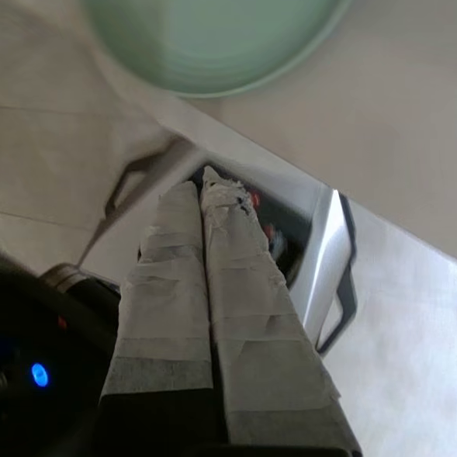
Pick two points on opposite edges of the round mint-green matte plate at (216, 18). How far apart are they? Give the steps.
Real size ≈ 17.7 cm
Edges: (88, 18), (339, 18)
Apparent size = 339 - 88 = 251 px
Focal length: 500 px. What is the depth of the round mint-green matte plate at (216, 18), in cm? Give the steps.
Distance from the camera = focal length × real size / apparent size = 500 × 17.7 / 251 = 35.3 cm
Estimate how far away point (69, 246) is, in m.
1.618
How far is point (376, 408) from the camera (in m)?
1.255
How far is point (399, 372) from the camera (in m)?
1.215
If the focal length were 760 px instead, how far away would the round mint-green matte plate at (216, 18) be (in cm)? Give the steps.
Distance from the camera = focal length × real size / apparent size = 760 × 17.7 / 251 = 53.6 cm
